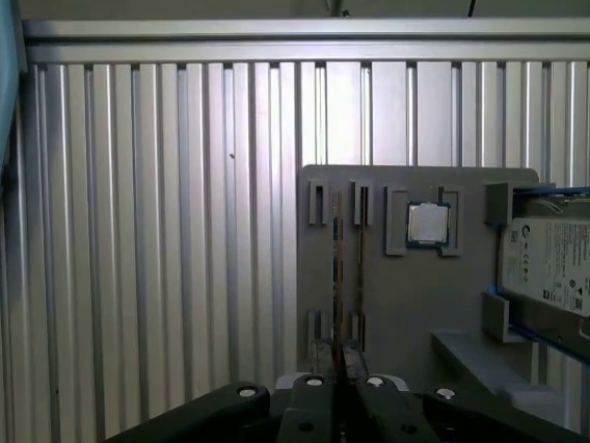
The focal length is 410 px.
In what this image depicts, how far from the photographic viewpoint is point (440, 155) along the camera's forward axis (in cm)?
34.8

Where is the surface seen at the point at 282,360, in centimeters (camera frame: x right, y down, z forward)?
(-1.1, 12.1, 35.6)

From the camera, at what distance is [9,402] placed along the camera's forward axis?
1.201ft

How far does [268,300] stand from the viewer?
35.5cm

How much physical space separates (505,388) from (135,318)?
0.287m

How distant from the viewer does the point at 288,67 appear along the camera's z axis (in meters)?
0.349

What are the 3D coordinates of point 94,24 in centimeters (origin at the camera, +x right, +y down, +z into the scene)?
(-16.9, -16.6, 34.9)

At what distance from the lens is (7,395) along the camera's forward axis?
1.198ft

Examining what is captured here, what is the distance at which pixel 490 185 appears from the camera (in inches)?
13.06

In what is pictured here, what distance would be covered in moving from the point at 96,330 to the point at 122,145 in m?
0.162

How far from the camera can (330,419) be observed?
0.093 m

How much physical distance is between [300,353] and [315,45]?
26.3 cm

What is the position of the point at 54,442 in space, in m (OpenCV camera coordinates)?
(-0.213, 0.196, 0.364)

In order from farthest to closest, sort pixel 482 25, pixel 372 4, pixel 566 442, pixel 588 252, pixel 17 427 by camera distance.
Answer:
pixel 372 4 → pixel 17 427 → pixel 482 25 → pixel 588 252 → pixel 566 442

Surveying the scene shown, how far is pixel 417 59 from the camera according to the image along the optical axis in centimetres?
34.7

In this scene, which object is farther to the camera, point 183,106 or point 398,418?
point 183,106

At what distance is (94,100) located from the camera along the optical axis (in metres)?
0.355

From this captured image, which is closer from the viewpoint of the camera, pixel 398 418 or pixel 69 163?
pixel 398 418

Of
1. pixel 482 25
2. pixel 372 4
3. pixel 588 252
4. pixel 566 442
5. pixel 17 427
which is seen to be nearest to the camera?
pixel 566 442

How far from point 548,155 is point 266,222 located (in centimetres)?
25.2

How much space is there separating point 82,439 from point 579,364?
44.5 centimetres

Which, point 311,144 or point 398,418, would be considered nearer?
point 398,418

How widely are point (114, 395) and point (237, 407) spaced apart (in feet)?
1.033
